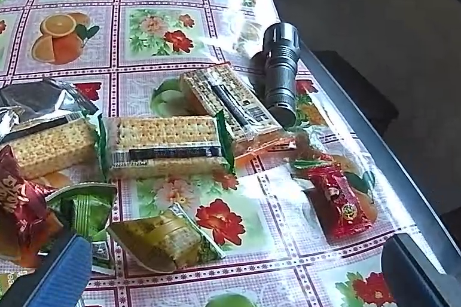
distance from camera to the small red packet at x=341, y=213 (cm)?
27.2 cm
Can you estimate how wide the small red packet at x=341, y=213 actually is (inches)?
1.4 in
